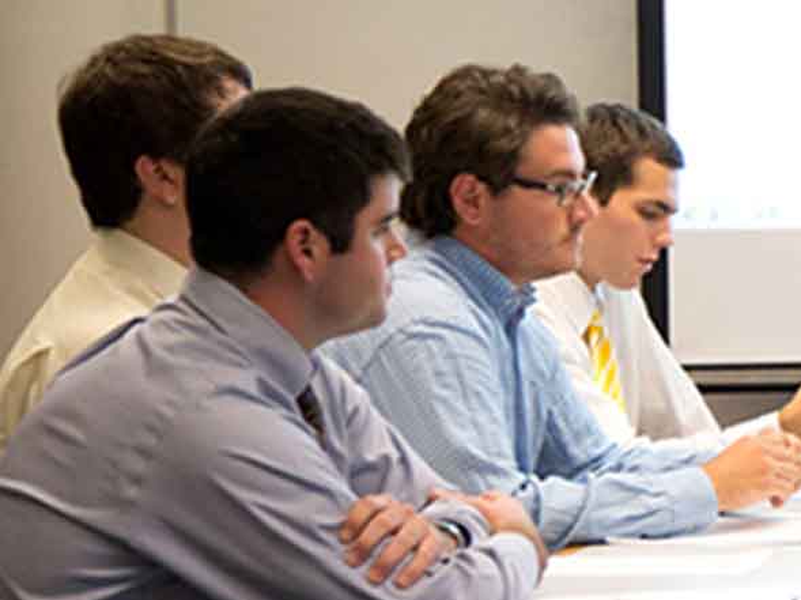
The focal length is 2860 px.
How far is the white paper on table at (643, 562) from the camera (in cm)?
367.9
